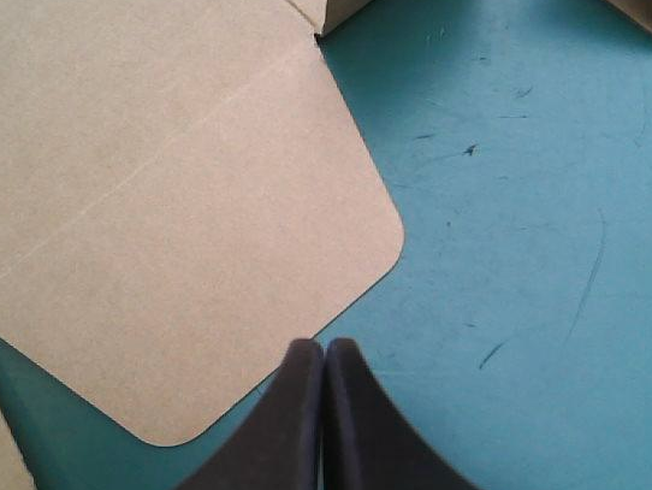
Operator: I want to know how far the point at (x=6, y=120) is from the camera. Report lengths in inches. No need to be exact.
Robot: It's roughly 10 inches from the lens.
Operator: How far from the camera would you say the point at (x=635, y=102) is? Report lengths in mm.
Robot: 233 millimetres.
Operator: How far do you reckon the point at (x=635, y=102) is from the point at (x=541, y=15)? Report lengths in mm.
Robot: It comes to 53 millimetres.
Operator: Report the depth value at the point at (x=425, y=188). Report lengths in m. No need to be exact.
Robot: 0.23 metres or so.
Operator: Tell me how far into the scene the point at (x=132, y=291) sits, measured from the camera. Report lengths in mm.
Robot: Roughly 226 millimetres from the viewpoint.
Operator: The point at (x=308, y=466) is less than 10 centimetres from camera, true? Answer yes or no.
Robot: yes
